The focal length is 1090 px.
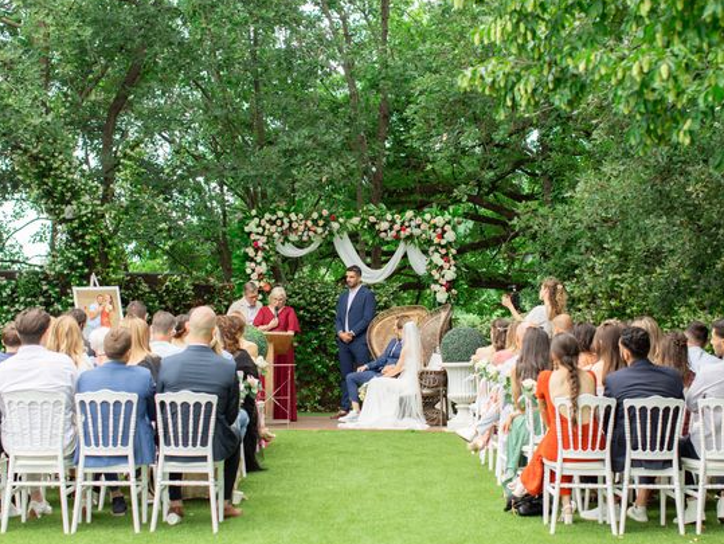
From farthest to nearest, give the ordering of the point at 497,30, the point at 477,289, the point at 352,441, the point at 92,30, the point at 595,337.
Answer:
the point at 477,289 → the point at 92,30 → the point at 352,441 → the point at 595,337 → the point at 497,30

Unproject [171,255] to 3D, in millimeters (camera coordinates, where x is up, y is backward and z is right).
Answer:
(279, -18856, -3300)

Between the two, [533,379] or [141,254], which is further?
[141,254]

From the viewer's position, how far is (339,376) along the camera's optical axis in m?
16.2

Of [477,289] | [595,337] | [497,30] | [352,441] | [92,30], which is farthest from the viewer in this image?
[477,289]

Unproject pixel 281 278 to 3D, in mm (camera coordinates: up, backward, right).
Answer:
(-107, -17469, -1291)

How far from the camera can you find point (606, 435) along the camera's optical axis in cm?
713

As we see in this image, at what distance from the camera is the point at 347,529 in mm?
7283

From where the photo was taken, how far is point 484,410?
32.4 ft

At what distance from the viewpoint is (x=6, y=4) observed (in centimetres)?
1642

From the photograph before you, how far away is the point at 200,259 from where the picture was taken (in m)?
19.7

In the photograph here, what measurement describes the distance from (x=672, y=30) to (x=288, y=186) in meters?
11.6

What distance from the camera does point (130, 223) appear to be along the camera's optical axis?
16.6 m

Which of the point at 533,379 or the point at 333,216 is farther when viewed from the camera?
the point at 333,216

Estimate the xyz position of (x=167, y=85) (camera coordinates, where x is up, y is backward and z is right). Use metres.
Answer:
(2.99, -17.41, -3.12)

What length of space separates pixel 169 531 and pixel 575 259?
781 cm

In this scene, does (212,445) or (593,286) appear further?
(593,286)

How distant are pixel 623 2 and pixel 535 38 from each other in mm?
598

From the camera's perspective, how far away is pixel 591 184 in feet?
41.7

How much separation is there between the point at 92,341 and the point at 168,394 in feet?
8.70

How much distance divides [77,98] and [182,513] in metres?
10.4

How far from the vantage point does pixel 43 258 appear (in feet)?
55.1

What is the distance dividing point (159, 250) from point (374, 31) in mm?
5087
